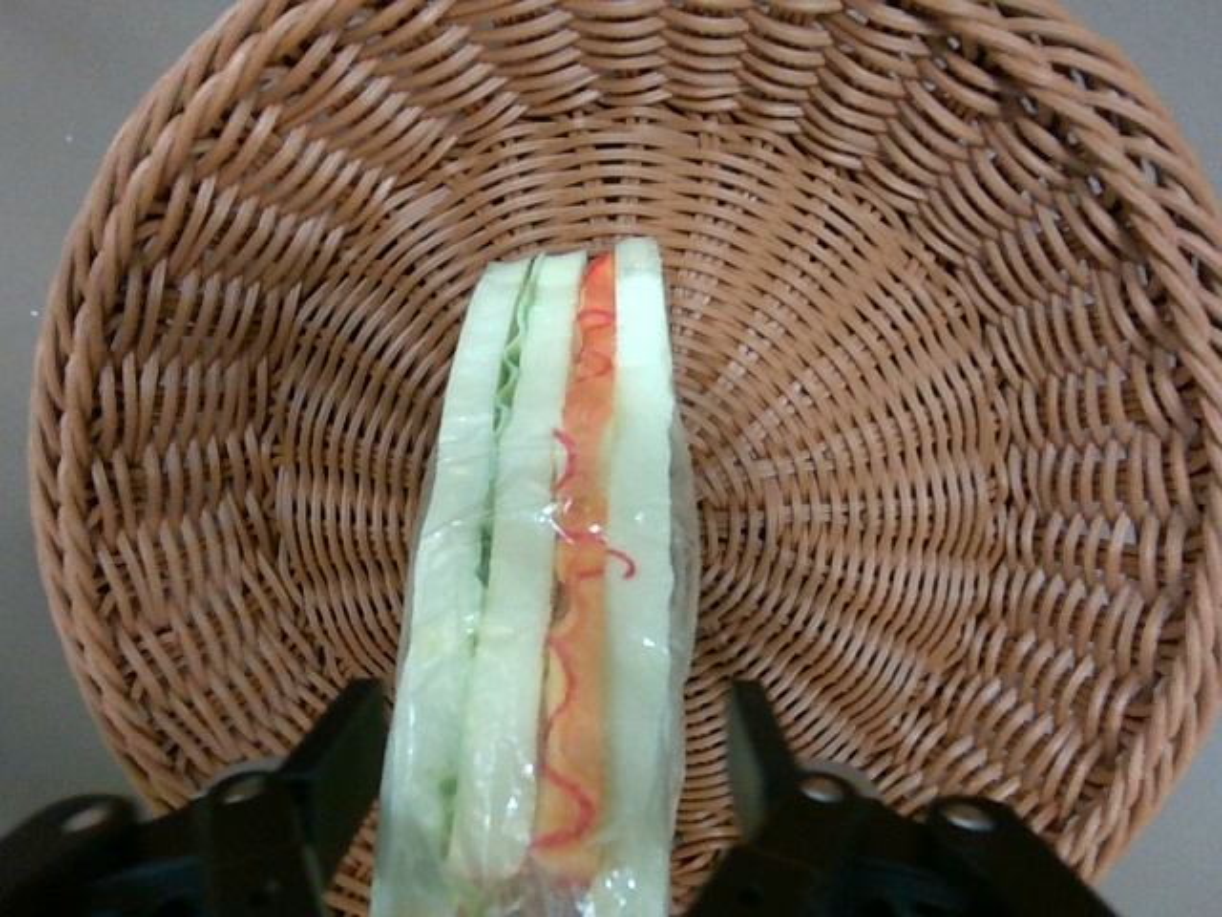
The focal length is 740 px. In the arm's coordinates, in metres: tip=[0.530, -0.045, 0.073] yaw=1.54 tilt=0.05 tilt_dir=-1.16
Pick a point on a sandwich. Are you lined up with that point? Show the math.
Sandwich: pixel (554, 572)
Where the gripper would land: (561, 705)
Offset right in the image ≈ 0.002 m
Offset up in the image ≈ 0.037 m
Image right, in the arm's axes = (cos(yaw), sin(yaw)) = (cos(1.54), sin(1.54)) = (0.031, 1.000)
Image up, in the arm's axes = (-sin(yaw), cos(yaw)) = (-1.000, 0.031)
Move = offset right × image right + offset up × image up = 0.002 × (0.031, 1.000) + 0.037 × (-1.000, 0.031) = (-0.037, 0.003) m
New position = tip + move = (0.530, -0.045) + (-0.037, 0.003) = (0.493, -0.042) m
Distance to move = √((-0.037)² + 0.003²) = 0.037 m
Lined up (within 0.02 m)? 0.037 ≥ 0.02, so no
